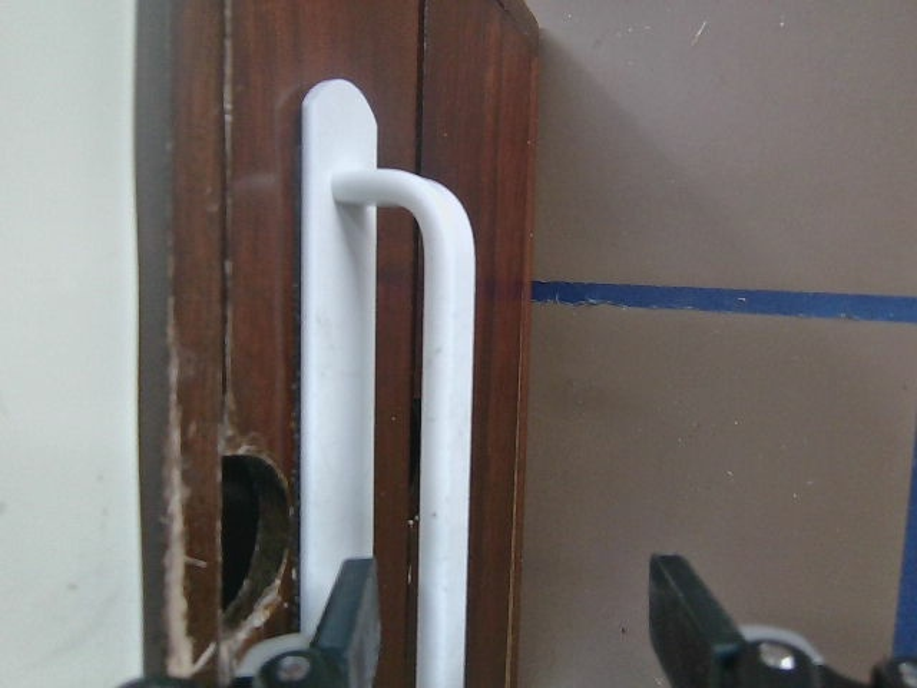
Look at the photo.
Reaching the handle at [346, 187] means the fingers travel 4 cm left, 10 cm up and 0 cm forward.
